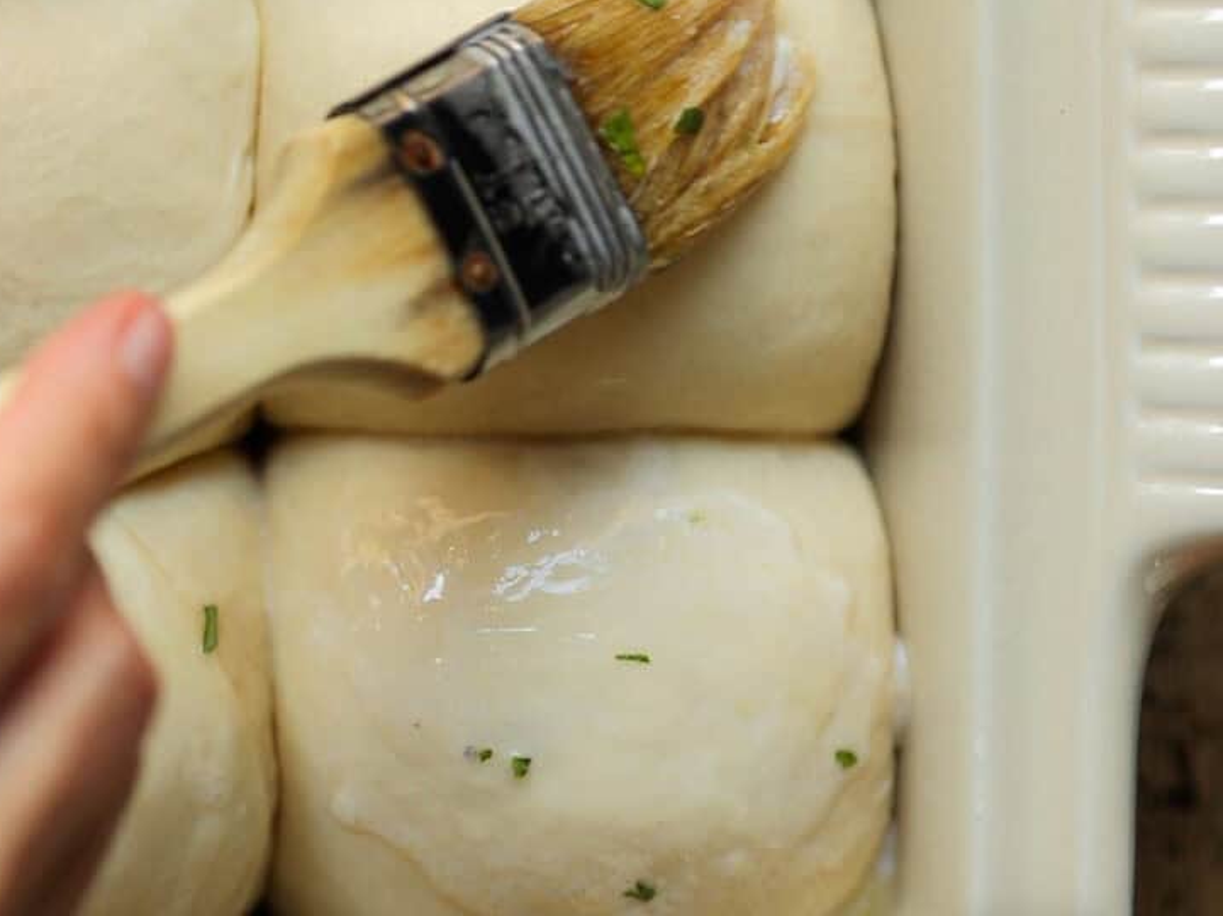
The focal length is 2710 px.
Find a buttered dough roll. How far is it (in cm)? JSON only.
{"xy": [686, 319], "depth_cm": 38.4}
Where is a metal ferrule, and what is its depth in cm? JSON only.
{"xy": [509, 184], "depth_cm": 33.7}
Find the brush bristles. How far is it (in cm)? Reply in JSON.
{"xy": [682, 85], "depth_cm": 36.2}
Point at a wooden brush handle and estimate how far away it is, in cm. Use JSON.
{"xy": [228, 353], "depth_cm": 30.7}
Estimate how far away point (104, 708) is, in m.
0.28
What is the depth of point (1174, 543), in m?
0.38
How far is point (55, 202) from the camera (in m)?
0.37
